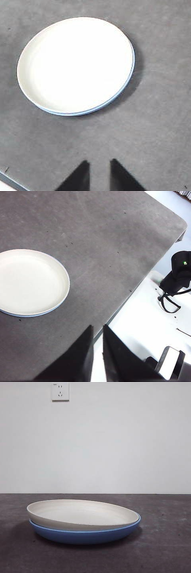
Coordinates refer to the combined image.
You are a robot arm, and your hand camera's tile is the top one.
From this vantage point, how far off is the surface at (51, 173)?
[1] 80 cm
[2] 44 cm
[2]
Estimate the distance from the camera to the surface at (106, 134).
[1] 27 cm
[2] 45 cm
[2]
Say the depth of the stacked plates at (75, 64).
[1] 54 cm
[2] 25 cm
[3] 240 cm
[4] 113 cm
[1]
